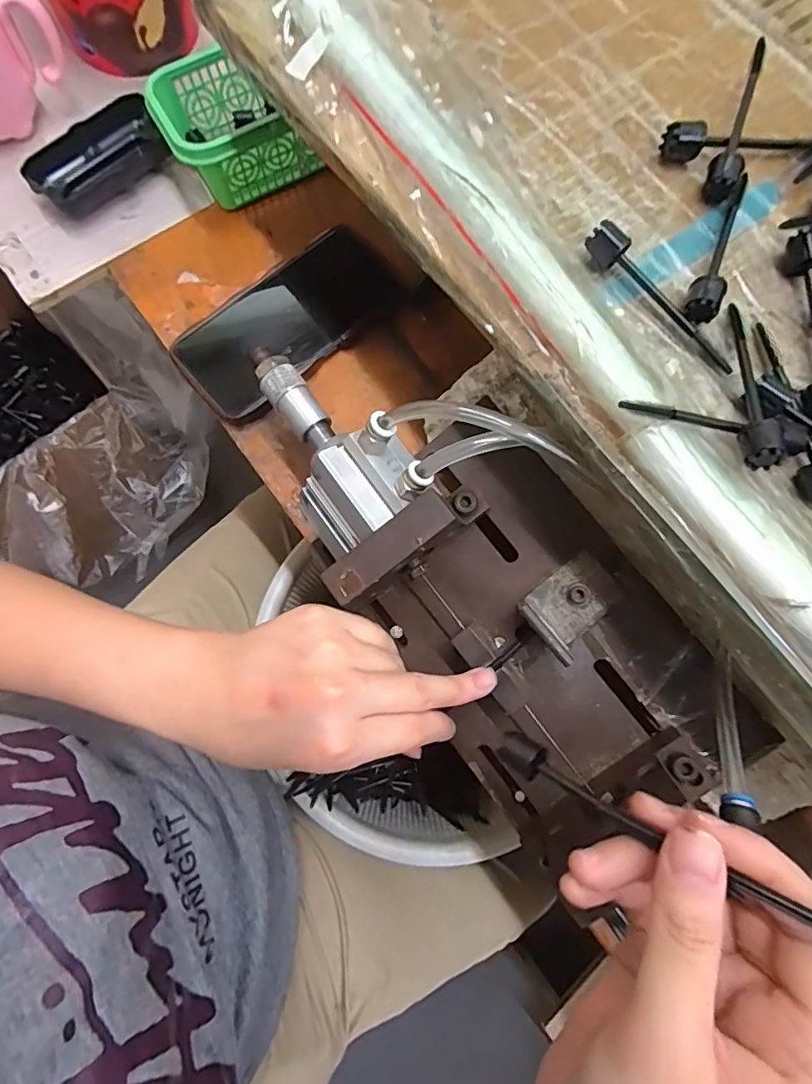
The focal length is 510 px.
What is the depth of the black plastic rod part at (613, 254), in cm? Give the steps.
Endpoints: (590, 233), (731, 374)
Real size ≈ 9.0 cm
Size in the image = √((731 − 590)² + (374 − 233)²) = 199 px
Distance = focal length × real size / size in the image = 510 × 9.0 / 199 = 23.1 cm
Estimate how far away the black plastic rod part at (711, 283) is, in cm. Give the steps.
Endpoints: (747, 173), (689, 322)
Real size ≈ 7.4 cm
Size in the image = √((747 − 689)² + (322 − 173)²) = 160 px
Distance = focal length × real size / size in the image = 510 × 7.4 / 160 = 23.6 cm
